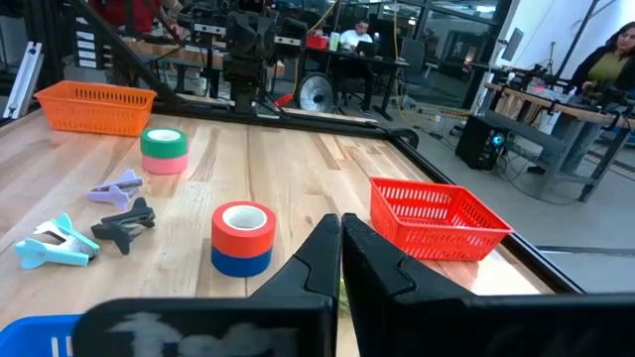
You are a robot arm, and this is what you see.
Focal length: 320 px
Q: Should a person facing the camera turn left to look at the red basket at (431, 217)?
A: yes
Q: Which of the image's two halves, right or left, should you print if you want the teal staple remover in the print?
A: left
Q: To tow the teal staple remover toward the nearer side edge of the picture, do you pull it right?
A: no
